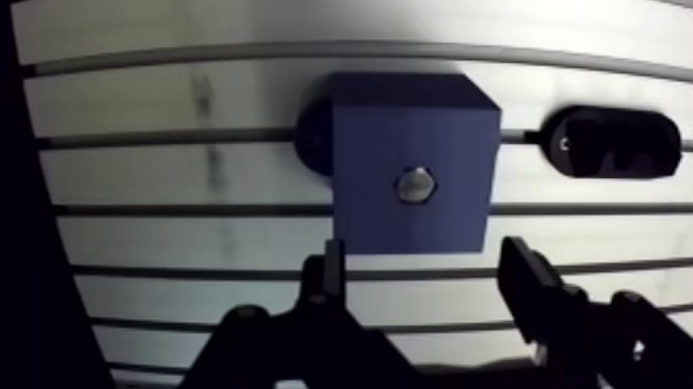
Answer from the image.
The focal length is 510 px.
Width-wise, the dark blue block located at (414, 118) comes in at 0.073 metres.
